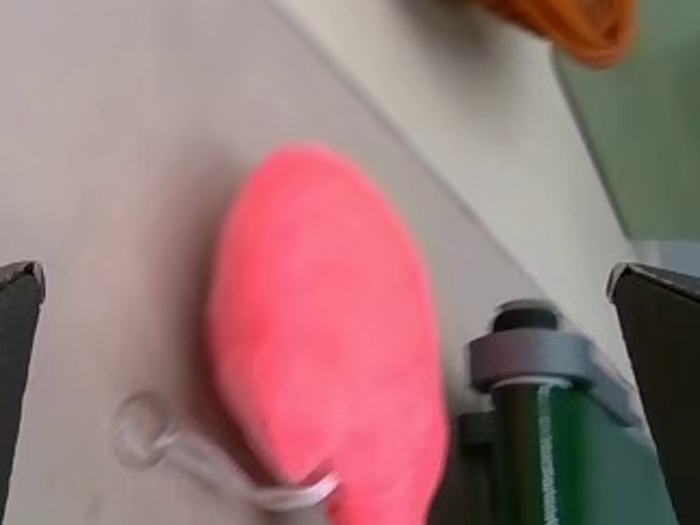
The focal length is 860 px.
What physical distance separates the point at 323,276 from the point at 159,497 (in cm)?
6.0

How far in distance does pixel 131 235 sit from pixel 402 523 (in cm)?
9.3

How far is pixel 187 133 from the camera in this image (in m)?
0.219

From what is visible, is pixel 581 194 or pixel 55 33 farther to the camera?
pixel 581 194

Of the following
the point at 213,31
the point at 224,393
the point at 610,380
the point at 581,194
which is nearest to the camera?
the point at 224,393

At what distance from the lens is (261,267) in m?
0.183

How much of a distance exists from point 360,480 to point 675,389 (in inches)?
4.46

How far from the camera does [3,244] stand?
157 millimetres

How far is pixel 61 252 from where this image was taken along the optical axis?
170 mm

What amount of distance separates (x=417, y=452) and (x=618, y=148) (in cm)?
54.1

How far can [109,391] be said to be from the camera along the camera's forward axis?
176mm

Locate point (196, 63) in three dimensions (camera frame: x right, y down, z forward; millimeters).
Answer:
(-42, -54, 228)

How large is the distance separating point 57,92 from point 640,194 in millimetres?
632

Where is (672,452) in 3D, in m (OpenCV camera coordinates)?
(0.034, 0.020, 0.094)

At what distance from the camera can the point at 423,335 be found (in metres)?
0.222

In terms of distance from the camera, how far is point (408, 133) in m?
0.365

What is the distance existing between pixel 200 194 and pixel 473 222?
22.5 cm

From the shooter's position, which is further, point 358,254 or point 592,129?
point 592,129

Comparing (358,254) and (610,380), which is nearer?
(358,254)

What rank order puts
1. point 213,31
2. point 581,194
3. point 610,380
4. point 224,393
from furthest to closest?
point 581,194 → point 610,380 → point 213,31 → point 224,393

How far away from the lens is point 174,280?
0.664 ft

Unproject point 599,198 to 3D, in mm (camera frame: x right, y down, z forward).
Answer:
(197, -52, 707)

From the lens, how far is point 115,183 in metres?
0.189
